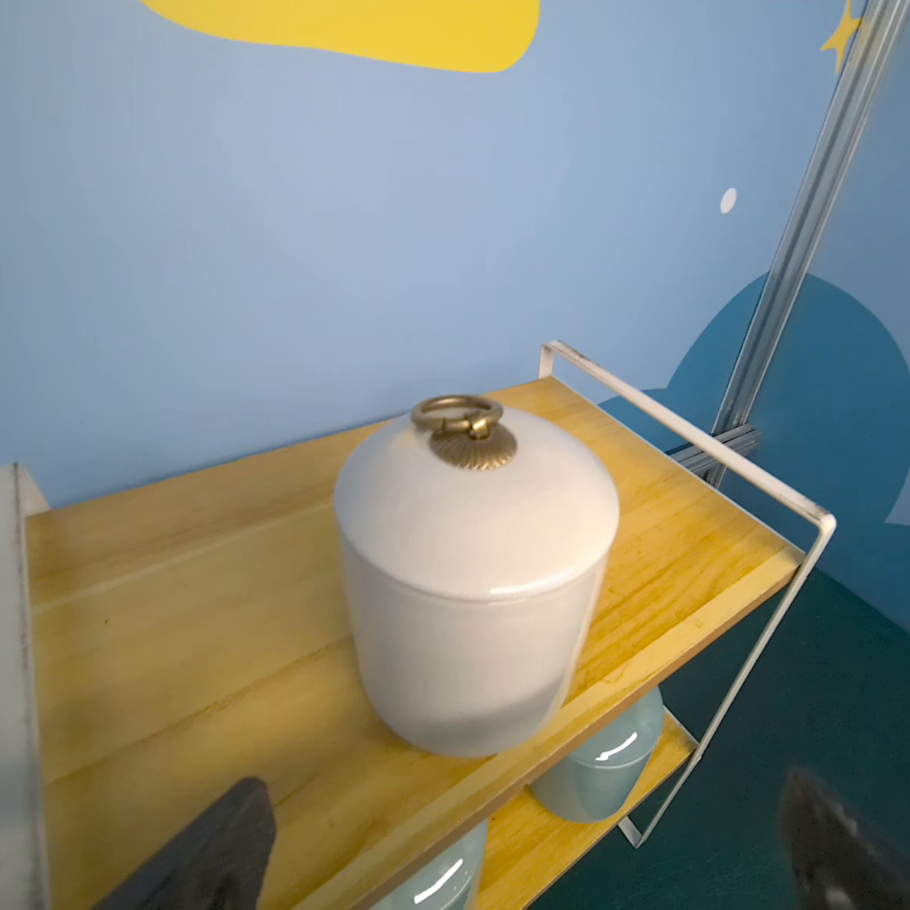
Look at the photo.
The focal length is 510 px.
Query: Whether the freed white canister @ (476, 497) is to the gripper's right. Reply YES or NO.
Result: NO
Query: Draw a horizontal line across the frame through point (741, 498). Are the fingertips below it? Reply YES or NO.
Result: YES.
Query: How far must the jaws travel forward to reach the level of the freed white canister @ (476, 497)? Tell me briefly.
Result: The approach-axis offset between the TCP and the freed white canister @ (476, 497) is 4.6 cm.
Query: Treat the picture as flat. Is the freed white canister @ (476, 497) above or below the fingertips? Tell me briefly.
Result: The freed white canister @ (476, 497) appears above the fingertips in the picture.
